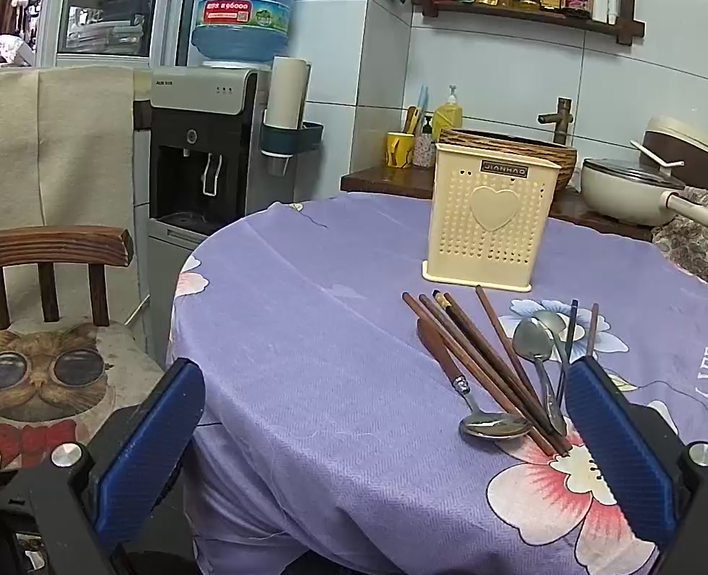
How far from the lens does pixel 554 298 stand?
494 millimetres

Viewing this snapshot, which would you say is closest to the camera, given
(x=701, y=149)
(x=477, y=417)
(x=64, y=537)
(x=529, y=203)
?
(x=64, y=537)

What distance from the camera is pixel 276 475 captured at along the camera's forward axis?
26.5 centimetres

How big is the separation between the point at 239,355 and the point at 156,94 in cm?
93.9

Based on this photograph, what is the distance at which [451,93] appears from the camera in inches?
52.28

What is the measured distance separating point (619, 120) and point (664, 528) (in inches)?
58.86

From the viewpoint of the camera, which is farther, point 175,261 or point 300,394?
point 175,261

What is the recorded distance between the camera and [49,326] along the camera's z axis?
49.9 centimetres

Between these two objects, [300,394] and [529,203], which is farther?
[529,203]

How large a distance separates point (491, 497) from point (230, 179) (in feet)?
3.091

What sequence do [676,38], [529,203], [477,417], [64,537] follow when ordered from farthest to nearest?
[676,38] > [529,203] > [477,417] > [64,537]

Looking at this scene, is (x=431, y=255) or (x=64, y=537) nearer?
(x=64, y=537)

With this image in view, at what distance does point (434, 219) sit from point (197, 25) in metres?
0.879

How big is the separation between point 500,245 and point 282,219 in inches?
13.36

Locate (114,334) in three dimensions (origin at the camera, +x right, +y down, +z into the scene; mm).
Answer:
(-315, 69, 526)

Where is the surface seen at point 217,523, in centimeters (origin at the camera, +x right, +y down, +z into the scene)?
(-11.8, 20.5, 33.1)

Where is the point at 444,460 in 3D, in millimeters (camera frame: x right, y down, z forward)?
(54, 108, 257)

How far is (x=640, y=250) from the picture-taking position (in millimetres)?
658

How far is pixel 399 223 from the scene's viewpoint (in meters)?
0.721

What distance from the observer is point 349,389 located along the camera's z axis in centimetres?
31.7

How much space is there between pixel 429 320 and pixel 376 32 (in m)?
1.005

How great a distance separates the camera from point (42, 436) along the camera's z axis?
33.4 cm

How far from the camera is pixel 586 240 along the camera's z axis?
727 mm
